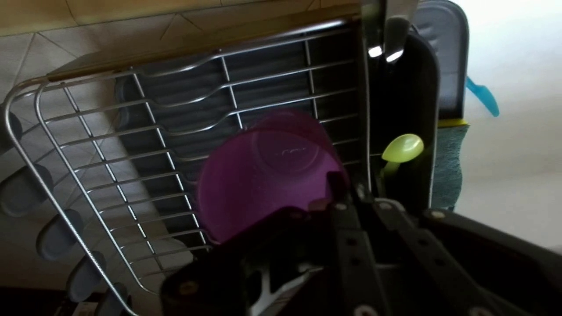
What's the z-distance of the spot at x=435, y=121 from the camera?
Approximately 9.8 inches

What's the depth to the spot at x=131, y=52?
Approximately 10.8 inches

Any idea how far the spot at x=441, y=27 is from the spot at x=32, y=274?
Approximately 26.7 inches

How distant is the spot at x=547, y=52 from the spot at x=131, y=52?
Approximately 26.2 inches

What is the direct line distance between the spot at x=439, y=22 and the spot at x=122, y=302?
Approximately 18.5 inches

Out of the spot at x=441, y=27 and the spot at x=32, y=274, which one is the farther away?
The spot at x=32, y=274

how much farther is the spot at x=547, y=52 compared to the spot at x=122, y=302
Approximately 7.0 inches

I want to know how far the spot at x=439, y=22 is from the camera.
Approximately 12.6 inches

